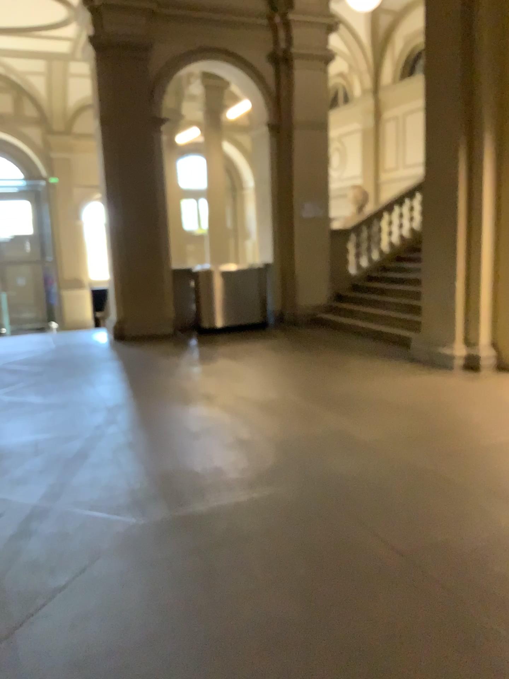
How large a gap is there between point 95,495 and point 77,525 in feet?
1.12

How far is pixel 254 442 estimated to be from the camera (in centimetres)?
410

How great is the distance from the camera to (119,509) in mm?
3156

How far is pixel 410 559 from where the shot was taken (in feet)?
8.45

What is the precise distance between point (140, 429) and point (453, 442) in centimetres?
227

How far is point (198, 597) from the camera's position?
2365 millimetres

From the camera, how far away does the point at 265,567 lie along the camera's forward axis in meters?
2.56

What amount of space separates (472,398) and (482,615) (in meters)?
2.92

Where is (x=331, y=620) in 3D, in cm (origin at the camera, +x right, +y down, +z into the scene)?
(29, 107, 219)

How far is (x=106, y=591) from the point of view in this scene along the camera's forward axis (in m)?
2.43

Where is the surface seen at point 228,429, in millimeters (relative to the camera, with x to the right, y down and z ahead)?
(-208, 696, 4375)

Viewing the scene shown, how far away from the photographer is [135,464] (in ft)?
12.4

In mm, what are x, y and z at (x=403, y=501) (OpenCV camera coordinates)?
(796, 884, 3127)

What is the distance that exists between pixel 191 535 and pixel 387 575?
3.15 ft

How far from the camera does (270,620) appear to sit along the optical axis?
2209 millimetres

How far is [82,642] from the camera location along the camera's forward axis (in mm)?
2137
